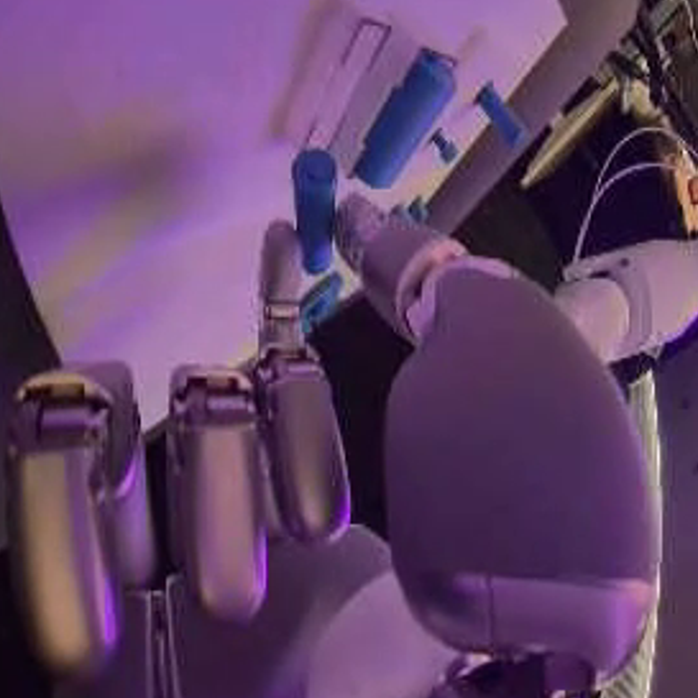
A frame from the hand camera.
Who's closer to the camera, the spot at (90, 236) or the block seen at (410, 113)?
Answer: Closer: the spot at (90, 236)
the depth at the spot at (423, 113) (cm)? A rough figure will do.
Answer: Estimated at 14 centimetres.
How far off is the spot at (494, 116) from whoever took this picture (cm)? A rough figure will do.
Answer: About 22 centimetres from the camera.
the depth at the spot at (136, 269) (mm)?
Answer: Close to 134 millimetres.
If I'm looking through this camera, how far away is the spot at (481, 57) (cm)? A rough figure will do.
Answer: That's 19 centimetres.
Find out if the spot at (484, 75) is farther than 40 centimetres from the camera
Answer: Nope.
